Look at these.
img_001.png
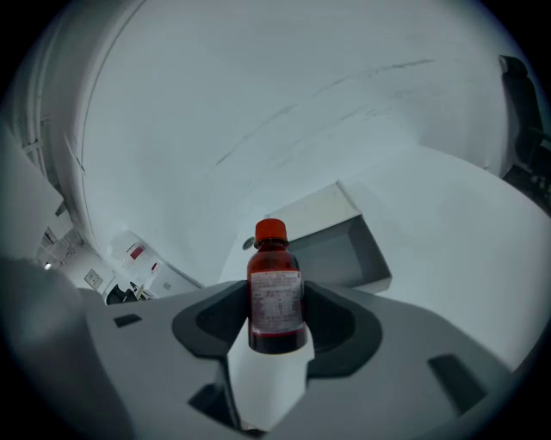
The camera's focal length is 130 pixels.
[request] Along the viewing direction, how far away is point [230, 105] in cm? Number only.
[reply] 31.7
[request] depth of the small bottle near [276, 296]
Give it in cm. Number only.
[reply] 8.3
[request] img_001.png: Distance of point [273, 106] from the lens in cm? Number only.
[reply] 31.4
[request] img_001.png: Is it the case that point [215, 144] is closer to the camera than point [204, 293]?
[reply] no
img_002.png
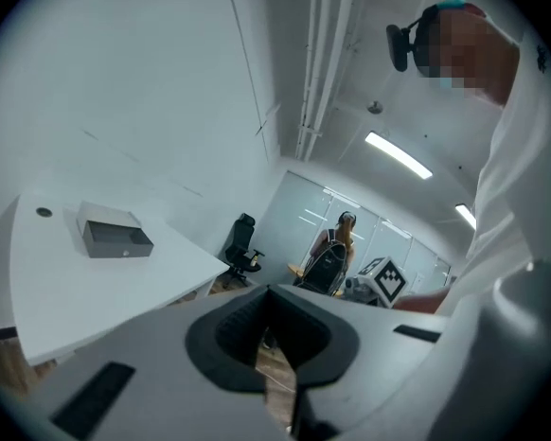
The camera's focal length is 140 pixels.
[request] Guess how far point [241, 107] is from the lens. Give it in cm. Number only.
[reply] 102.0
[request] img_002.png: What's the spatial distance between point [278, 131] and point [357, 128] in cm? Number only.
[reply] 149.4
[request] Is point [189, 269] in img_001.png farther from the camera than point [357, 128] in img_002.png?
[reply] no
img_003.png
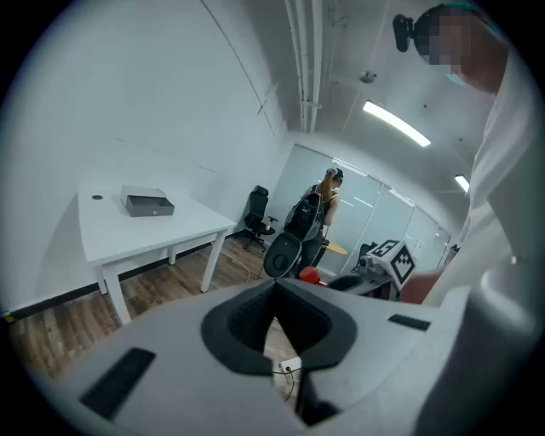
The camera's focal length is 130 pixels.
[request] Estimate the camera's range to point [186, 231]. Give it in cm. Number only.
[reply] 52.5
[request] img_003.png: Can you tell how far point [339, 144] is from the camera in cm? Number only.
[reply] 245.3
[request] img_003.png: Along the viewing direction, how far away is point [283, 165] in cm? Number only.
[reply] 271.4
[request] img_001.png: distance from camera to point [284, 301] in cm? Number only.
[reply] 8.3
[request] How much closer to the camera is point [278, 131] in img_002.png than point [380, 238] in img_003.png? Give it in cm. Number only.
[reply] 35.3
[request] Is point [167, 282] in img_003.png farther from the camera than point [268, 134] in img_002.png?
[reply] no
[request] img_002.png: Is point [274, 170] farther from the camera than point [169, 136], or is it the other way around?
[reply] point [274, 170]
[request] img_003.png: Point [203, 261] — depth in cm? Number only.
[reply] 139.7
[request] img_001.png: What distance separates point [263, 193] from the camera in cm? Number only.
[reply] 48.1
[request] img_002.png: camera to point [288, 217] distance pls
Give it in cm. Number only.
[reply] 276.4
